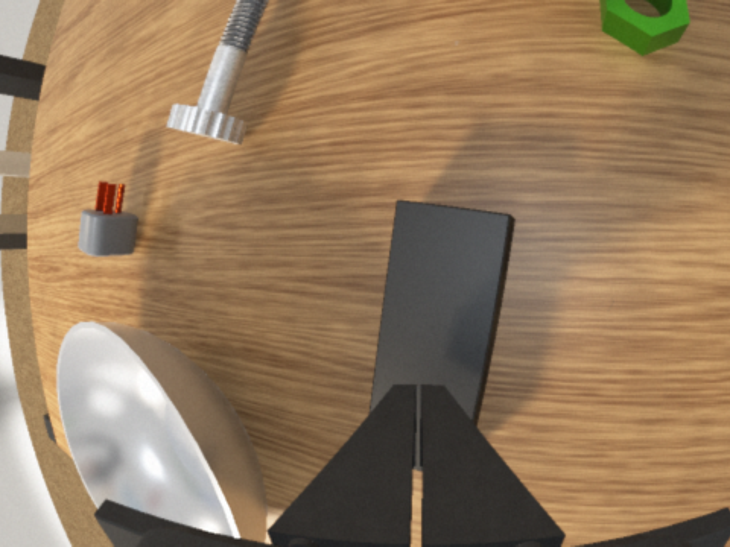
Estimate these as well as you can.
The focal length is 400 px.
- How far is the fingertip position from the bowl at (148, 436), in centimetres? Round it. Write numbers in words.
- twenty-one centimetres
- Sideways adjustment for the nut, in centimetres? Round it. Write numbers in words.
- eight centimetres to the right
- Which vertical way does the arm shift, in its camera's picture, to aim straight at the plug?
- up
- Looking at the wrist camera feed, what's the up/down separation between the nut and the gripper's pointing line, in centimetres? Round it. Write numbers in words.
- twelve centimetres up
